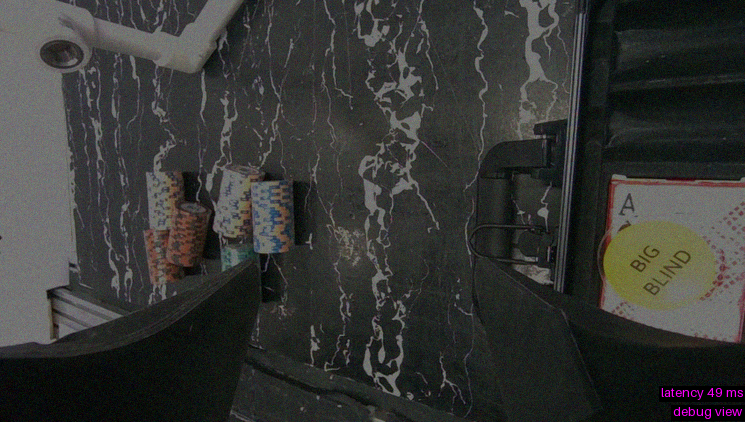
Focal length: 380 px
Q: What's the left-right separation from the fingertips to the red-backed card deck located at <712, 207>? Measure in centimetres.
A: right by 18.1 centimetres
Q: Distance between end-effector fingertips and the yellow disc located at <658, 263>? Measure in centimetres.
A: 16.4 centimetres
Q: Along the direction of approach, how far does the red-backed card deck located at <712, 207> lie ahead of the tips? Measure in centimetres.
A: 4.7 centimetres
